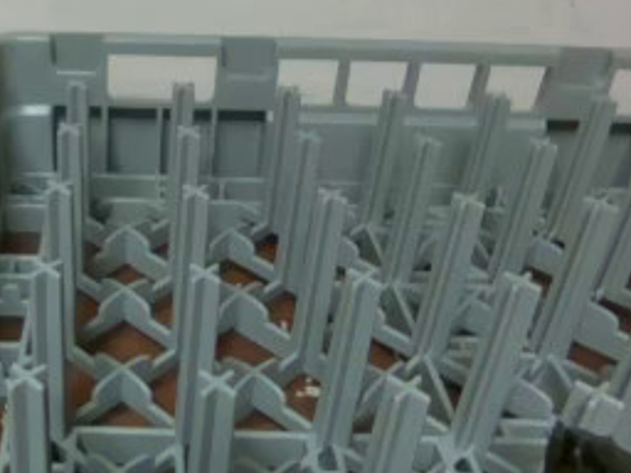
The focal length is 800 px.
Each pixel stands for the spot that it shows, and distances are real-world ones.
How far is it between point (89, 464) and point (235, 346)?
10.1cm

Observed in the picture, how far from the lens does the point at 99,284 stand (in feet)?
1.207

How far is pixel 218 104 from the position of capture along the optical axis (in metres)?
0.431

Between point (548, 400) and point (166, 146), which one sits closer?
point (548, 400)

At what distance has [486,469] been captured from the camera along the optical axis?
12.53 inches

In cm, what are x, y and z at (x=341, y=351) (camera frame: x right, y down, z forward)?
(0.7, 4.0, 29.3)

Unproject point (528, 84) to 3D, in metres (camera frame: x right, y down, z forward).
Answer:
(0.115, -0.086, 0.487)

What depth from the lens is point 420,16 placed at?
1.908 ft

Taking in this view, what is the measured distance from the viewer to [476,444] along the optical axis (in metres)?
0.319

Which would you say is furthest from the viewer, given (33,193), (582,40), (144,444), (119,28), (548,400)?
(582,40)

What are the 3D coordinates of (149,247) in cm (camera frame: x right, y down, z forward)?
(-8.4, 0.6, 39.9)

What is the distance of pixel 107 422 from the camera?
0.304 metres

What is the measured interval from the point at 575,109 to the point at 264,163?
0.540 feet

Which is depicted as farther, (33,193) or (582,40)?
(582,40)

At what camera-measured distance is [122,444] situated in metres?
0.286

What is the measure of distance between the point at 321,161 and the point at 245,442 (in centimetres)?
19.5

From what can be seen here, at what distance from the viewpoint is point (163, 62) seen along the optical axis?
18.83 inches

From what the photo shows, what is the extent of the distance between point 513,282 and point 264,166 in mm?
196

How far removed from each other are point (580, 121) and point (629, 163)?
0.042 m

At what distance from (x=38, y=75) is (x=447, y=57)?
21.6 centimetres

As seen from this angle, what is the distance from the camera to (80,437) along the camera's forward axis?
0.930 feet

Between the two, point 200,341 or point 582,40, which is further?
point 582,40

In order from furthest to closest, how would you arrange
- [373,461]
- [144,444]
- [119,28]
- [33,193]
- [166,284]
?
[119,28], [33,193], [166,284], [144,444], [373,461]
